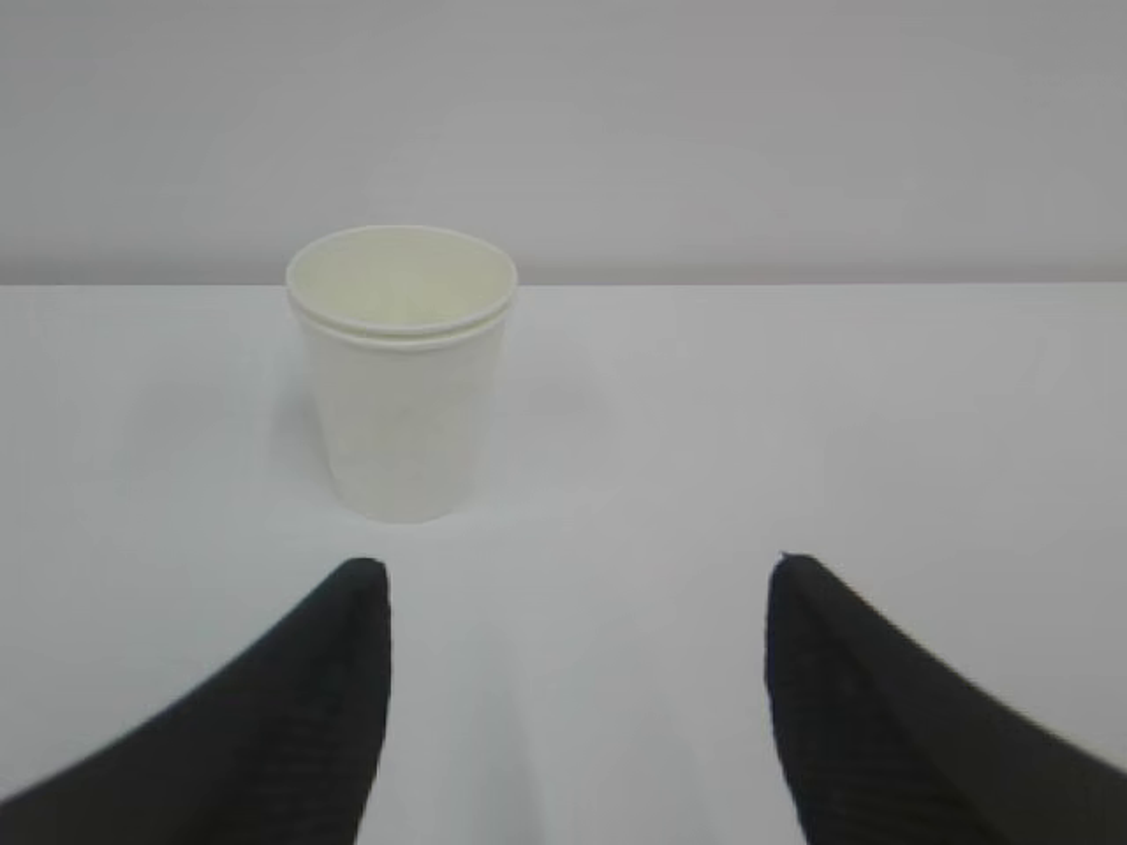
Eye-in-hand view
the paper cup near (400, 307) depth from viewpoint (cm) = 31.8
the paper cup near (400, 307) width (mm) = 59
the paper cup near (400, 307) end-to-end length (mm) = 102
